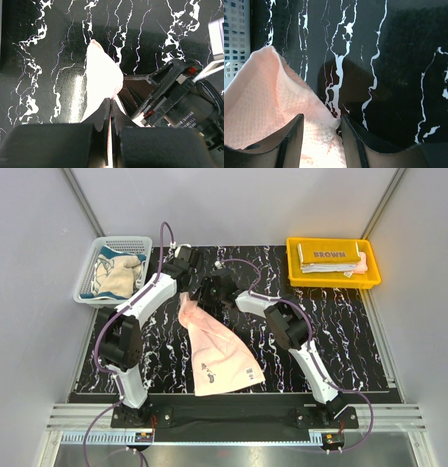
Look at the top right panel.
- the pink fabric at (266,99) left/right of gripper: left
- fingertips to the pink fabric at (266,99) along approach axis (millimeters): 18
